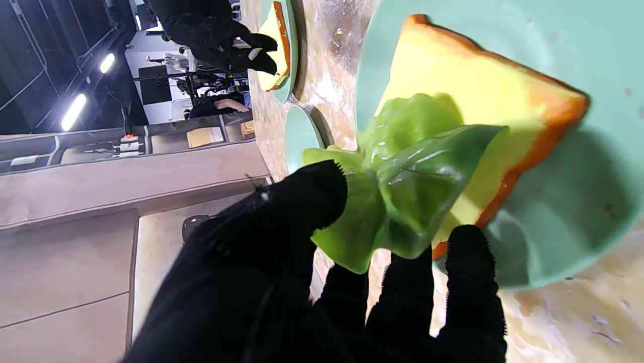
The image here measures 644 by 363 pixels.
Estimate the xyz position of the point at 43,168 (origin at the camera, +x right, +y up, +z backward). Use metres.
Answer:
(-0.699, 0.044, -0.684)

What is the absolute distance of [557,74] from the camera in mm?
109

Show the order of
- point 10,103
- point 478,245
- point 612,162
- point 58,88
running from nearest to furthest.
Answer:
point 612,162
point 478,245
point 10,103
point 58,88

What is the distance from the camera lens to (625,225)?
0.088m

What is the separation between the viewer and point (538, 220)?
121 millimetres

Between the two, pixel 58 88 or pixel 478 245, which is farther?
pixel 58 88

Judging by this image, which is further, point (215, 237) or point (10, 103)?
point (10, 103)

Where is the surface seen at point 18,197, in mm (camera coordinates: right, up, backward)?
(-677, -27, -607)

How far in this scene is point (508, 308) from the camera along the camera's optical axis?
157mm

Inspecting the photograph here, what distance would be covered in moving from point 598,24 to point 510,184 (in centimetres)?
6.7

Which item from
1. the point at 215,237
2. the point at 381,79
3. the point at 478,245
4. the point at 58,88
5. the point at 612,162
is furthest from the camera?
the point at 58,88

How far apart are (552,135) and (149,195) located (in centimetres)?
74.4

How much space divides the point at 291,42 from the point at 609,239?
0.373 meters

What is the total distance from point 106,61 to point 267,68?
15.123 ft

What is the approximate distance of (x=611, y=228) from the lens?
0.092 metres

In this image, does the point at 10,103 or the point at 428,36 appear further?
the point at 10,103

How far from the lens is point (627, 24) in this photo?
81mm

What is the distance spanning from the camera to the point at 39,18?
8.652 ft

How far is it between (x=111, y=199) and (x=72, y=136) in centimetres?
32.5

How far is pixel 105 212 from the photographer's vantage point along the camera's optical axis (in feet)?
2.000

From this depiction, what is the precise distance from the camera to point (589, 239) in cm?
9.9

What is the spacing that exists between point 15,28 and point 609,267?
153.97 inches

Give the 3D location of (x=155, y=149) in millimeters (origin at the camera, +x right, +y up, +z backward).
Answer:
(-472, 105, -789)
